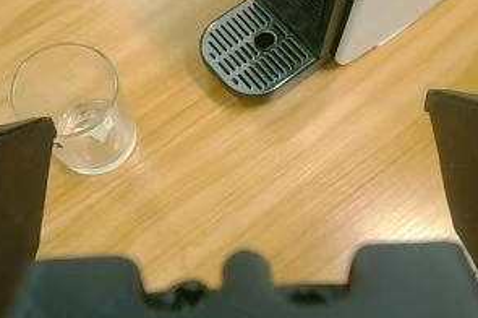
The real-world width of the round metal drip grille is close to 82 millimeters.
